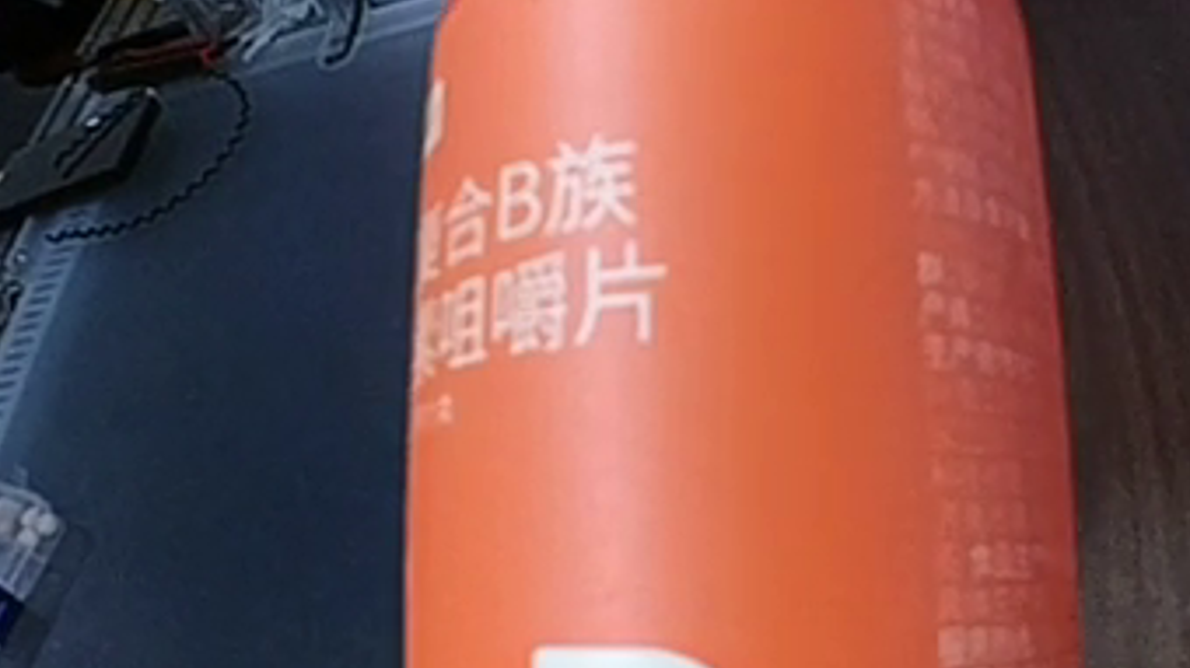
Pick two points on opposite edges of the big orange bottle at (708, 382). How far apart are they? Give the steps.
Real span ≈ 4.7 cm
Edge pixels: (414, 386), (1061, 378)
Apparent span = √((1061 - 414)² + (386 - 378)²) = 647 px
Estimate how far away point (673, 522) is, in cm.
6.9
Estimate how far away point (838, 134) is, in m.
0.08
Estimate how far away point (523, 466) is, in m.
0.07
